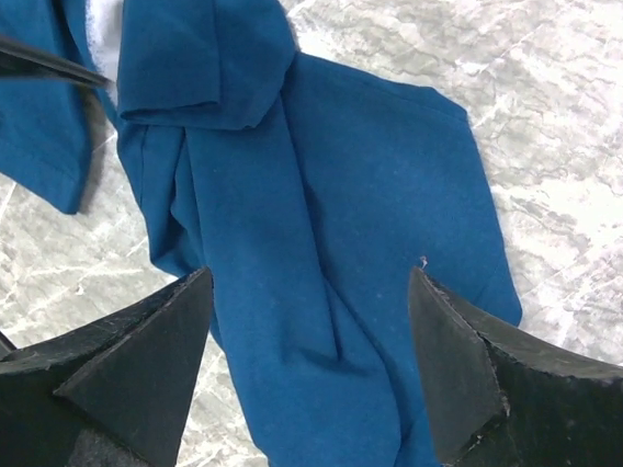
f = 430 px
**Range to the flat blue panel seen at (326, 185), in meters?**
Its depth is about 0.264 m.

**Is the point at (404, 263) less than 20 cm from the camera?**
No

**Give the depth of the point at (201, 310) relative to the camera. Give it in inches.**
About 5.4 in.

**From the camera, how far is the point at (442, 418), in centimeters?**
Its depth is about 10.4 cm.

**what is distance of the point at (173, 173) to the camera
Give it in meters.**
That's 0.272 m.

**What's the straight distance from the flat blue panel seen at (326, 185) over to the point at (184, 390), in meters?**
Just about 0.166 m.

